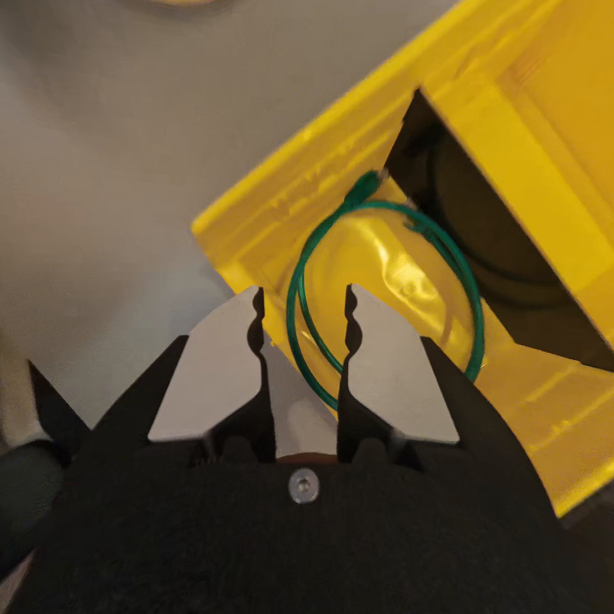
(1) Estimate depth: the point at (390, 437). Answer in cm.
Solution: 6.3
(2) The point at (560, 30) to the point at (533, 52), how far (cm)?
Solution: 1.9
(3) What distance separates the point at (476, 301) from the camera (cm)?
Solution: 19.2
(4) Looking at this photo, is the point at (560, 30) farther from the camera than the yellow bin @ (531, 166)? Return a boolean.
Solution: false
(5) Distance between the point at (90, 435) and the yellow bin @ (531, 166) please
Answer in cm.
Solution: 31.5
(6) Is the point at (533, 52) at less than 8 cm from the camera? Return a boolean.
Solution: false
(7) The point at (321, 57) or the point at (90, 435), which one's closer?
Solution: point at (90, 435)
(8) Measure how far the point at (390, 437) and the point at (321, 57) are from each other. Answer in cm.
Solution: 28.0
